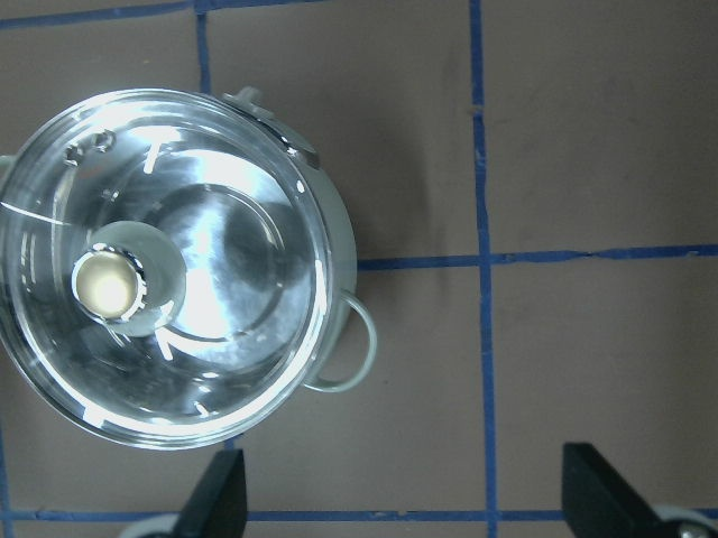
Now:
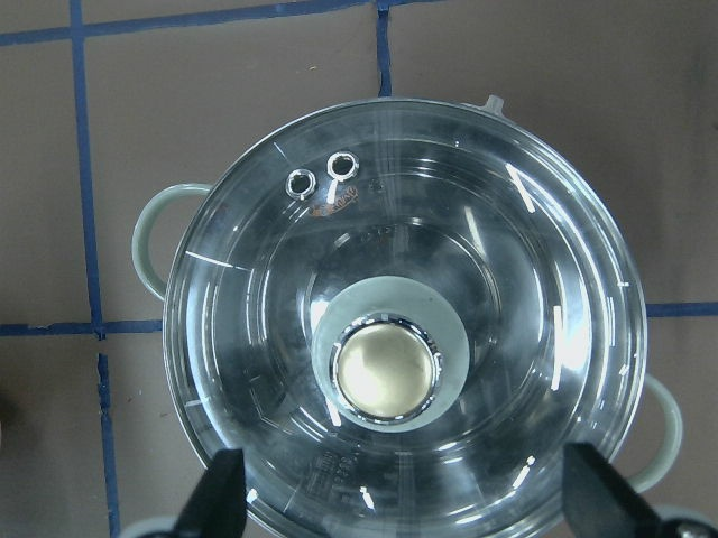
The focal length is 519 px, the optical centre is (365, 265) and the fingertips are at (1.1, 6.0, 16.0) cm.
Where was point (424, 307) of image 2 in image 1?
[150, 244]
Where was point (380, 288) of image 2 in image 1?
[120, 230]
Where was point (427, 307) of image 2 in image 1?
[153, 244]
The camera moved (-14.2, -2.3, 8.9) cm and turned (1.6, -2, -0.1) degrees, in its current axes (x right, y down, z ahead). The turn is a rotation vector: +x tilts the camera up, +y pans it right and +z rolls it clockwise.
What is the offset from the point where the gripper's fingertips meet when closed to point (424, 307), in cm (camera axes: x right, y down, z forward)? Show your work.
Match in image 1: (150, 244)
Lens distortion: small
Without the rotation = (150, 244) rotated by (-1.6, 2, 0.1) degrees = (171, 258)
Parallax in x = 171 − 424 = -253 px
Pixels from centre = 171 − 365 = -194 px
Depth = (focal length × move right − pixels from centre × move ahead) / parallax = (519 × (-14.2) − (-194) × 8.9) / (-253) = (-7369.8 − (-1726.6)) / (-253) = -5643.2 / (-253) = 22.3 cm
Right of the camera = (x − centre x) × depth / focal length = (424 − 365) × 22.3 / 519 = 2.5 cm
Down from the camera = (y − centre y) × depth / focal length = (307 − 265) × 22.3 / 519 = 1.8 cm
Offset = (right, down, depth) − fingertips = (2.5, 1.8, 22.3) − (1.1, 6.0, 16.0) = (1.4, -4.2, 6.3) cm
Between the fingers? no
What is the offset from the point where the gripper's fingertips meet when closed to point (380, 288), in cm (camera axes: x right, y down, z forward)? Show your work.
Match in image 1: (120, 230)
Lens distortion: small
Without the rotation = (120, 230) rotated by (-1.6, 2, 0.1) degrees = (142, 245)
Parallax in x = 142 − 380 = -238 px
Pixels from centre = 142 − 365 = -223 px
Depth = (focal length × move right − pixels from centre × move ahead) / parallax = (519 × (-14.2) − (-223) × 8.9) / (-238) = (-7369.8 − (-1984.7)) / (-238) = -5385.1 / (-238) = 22.6 cm
Right of the camera = (x − centre x) × depth / focal length = (380 − 365) × 22.6 / 519 = 0.7 cm
Down from the camera = (y − centre y) × depth / focal length = (288 − 265) × 22.6 / 519 = 1.0 cm
Offset = (right, down, depth) − fingertips = (0.7, 1.0, 22.6) − (1.1, 6.0, 16.0) = (-0.4, -5.0, 6.6) cm
Between the fingers? no
